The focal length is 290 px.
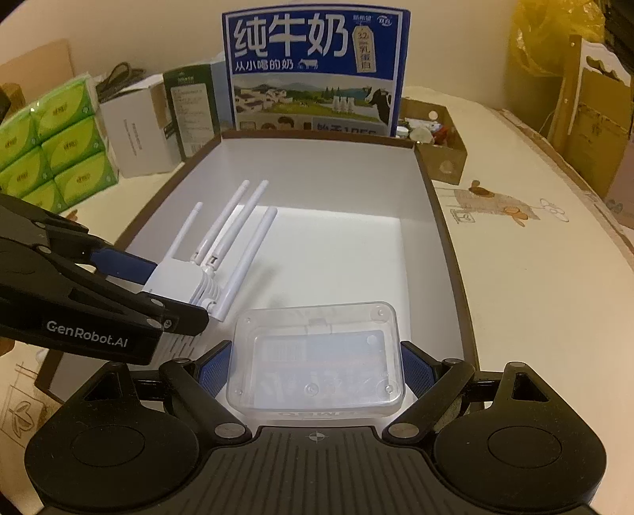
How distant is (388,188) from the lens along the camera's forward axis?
0.361m

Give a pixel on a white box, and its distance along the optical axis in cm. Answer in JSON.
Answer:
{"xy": [135, 131], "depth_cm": 43.8}

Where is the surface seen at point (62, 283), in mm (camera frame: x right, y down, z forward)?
(-94, 3, 80)

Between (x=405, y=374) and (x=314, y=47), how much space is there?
0.345m

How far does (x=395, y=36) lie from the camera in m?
0.237

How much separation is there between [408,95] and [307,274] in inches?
34.63

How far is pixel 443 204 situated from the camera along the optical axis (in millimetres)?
427

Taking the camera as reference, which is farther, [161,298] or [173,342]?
[173,342]

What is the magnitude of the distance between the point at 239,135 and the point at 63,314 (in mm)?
326

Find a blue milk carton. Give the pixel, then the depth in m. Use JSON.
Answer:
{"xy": [317, 71], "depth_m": 0.292}

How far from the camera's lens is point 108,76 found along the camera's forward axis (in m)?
0.816

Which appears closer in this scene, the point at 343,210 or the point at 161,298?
the point at 161,298

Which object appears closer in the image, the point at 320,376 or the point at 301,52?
the point at 320,376

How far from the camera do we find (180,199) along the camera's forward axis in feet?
0.891

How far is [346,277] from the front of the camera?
32.5cm

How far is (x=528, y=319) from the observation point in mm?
283

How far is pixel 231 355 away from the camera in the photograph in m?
0.122

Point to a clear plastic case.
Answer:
(317,361)

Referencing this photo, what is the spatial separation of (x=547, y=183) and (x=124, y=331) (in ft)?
2.578

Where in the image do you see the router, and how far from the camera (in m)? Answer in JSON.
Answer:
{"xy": [178, 281], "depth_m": 0.178}

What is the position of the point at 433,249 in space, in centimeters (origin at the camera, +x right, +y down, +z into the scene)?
(9.4, -2.0, 22.2)
